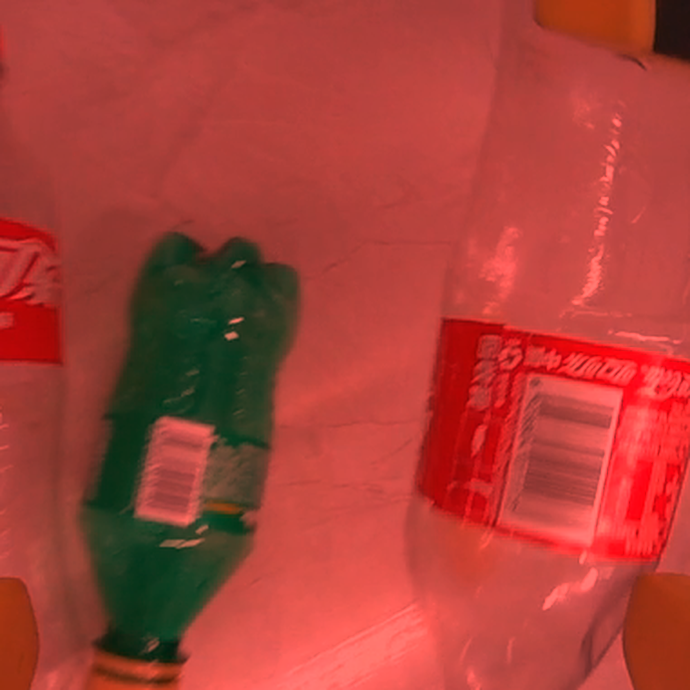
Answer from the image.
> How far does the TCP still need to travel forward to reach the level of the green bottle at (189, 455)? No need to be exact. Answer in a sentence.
Along the gripper's pointing direction, the green bottle at (189, 455) lies ahead of the fingertips by 12 centimeters.
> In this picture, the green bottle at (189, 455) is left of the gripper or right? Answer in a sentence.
To grasp the green bottle at (189, 455), the jaws have to slide left.
